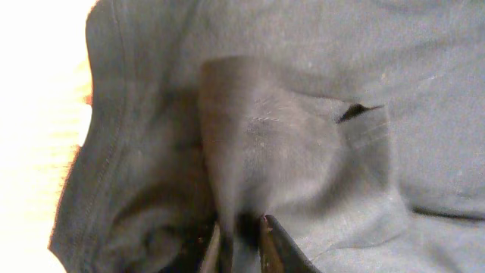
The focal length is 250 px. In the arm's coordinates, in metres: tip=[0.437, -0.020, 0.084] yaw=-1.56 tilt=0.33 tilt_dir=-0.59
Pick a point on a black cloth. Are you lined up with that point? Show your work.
Black cloth: pixel (317, 131)
Going straight down, the gripper lands at: (218, 161)
Error right in the picture ≈ 0.078 m
Error up in the picture ≈ 0.020 m
Picture right, in the arm's axes = (cos(yaw), sin(yaw)) = (cos(-1.56), sin(-1.56)) = (0.011, -1.000)
Picture up, in the arm's axes = (-sin(yaw), cos(yaw)) = (1.000, 0.011)
Move = error right × picture right + error up × picture up = 0.078 × (0.011, -1.000) + 0.020 × (1.000, 0.011) = (0.021, -0.078) m
Target = tip + move = (0.437, -0.020) + (0.021, -0.078) = (0.458, -0.098) m
Distance to move = √(0.021² + (-0.078)²) = 0.081 m
Lined up (within 0.02 m)? 0.081 ≥ 0.02, so no
